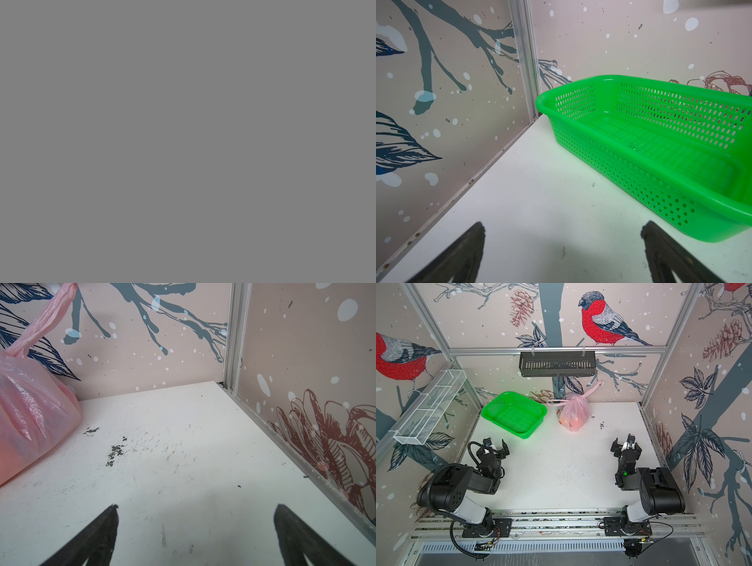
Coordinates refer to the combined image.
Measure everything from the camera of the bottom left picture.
Distance between the surface at [85, 371] and the white table at pixel [193, 454] please
(in cm)

about 35.8 centimetres

What distance separates the surface at [293, 477] from the plastic bag at pixel [16, 420] (cm)?

about 41.5 centimetres

From the viewpoint of this shot, is the plastic bag at pixel [16, 420] under 10 centimetres away? True or false?

false

